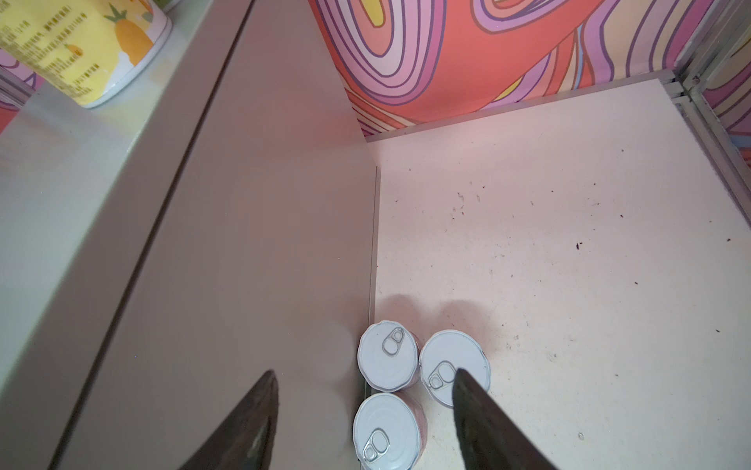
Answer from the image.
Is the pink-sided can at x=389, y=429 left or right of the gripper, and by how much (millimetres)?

35 millimetres to the right.

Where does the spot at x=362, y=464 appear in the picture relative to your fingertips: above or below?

Below.

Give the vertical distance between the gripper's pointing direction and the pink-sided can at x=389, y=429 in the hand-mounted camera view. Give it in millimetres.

220 millimetres down.

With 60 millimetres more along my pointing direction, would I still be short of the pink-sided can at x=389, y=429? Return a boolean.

True

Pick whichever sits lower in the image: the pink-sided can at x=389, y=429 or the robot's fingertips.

The pink-sided can at x=389, y=429.

